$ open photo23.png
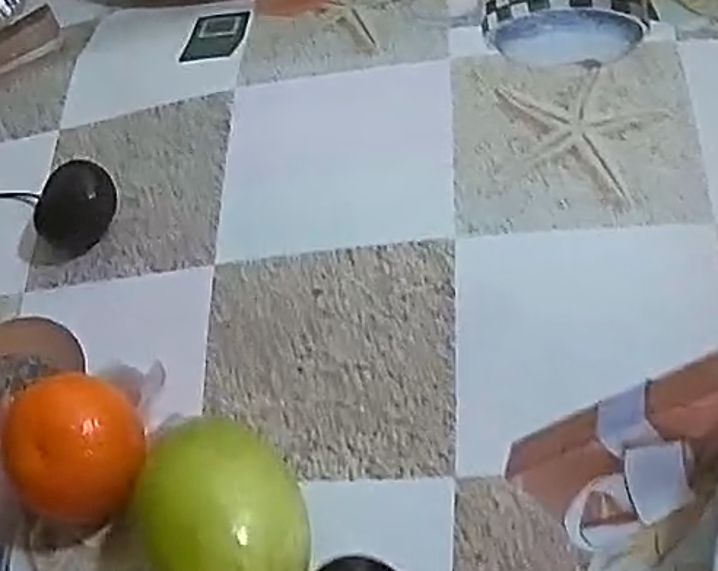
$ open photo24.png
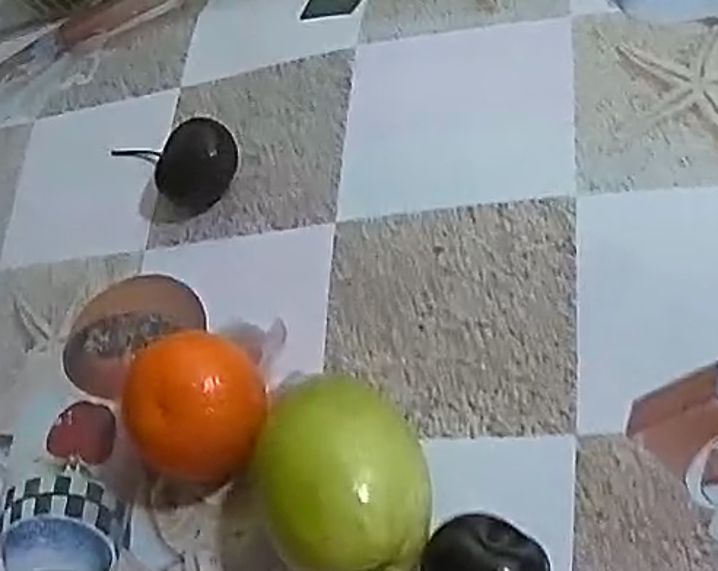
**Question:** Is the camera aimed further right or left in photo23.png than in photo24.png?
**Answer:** right

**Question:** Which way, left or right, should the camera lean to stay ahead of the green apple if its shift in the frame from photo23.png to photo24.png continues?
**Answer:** right

